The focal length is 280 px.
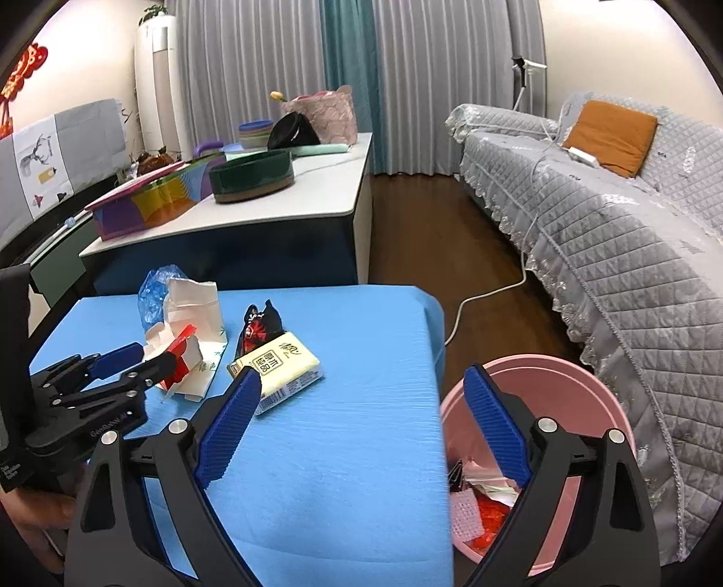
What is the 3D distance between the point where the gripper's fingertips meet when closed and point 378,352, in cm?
13.9

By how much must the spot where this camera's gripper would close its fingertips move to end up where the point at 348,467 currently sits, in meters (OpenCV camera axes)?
(-0.011, 0.090, 0.049)

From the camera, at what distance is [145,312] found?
0.270 meters

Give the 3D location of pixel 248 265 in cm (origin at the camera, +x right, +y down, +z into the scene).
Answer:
(-15.0, -4.0, 34.6)

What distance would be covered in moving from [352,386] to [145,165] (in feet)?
1.974

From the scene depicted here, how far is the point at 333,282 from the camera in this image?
1.176 feet

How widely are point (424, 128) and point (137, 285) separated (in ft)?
6.686

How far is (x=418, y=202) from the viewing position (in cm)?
151.8

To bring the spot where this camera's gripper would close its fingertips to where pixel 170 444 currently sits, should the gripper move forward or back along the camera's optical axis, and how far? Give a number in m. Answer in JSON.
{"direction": "back", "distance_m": 0.071}

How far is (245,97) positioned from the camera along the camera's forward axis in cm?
160.6

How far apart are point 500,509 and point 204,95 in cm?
276.2

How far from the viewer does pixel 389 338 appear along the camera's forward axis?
28.0 cm

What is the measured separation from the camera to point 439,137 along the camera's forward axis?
178.2cm

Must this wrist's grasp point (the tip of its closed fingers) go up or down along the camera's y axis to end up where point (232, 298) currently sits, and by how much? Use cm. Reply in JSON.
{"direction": "up", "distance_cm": 3.3}

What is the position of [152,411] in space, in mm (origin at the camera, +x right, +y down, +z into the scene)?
(-216, 119, 209)

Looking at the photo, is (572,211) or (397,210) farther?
(397,210)

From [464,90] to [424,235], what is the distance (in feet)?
4.602

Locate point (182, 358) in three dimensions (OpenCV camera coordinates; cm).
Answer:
(-15.4, 5.3, 19.9)

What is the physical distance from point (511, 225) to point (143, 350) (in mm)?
1060

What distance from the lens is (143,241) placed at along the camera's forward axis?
0.328 meters

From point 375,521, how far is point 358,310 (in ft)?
0.728

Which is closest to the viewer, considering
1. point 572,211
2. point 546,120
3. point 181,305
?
point 181,305

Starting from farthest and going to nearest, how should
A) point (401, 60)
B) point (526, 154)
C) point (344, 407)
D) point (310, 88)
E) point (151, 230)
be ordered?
point (310, 88) > point (401, 60) > point (526, 154) > point (151, 230) > point (344, 407)

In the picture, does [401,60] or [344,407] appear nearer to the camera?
[344,407]

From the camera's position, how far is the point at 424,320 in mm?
298

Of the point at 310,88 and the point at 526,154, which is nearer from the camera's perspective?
the point at 526,154

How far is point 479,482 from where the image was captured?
0.335m
